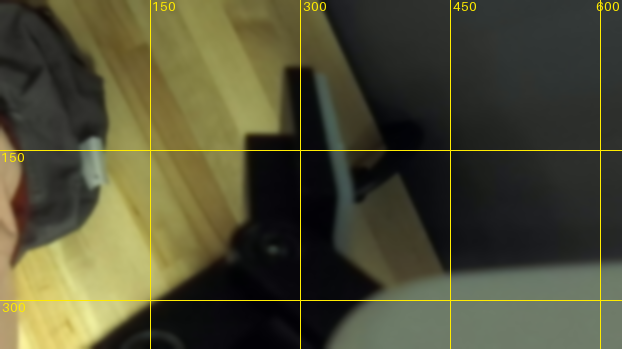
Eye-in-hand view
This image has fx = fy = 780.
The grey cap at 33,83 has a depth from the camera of 21.3 inches.
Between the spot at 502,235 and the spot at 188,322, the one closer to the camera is the spot at 188,322.
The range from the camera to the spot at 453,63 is 28.4 inches.
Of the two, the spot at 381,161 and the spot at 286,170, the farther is the spot at 381,161.
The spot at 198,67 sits 27.9 inches from the camera.
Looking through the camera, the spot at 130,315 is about 25.4 inches away.
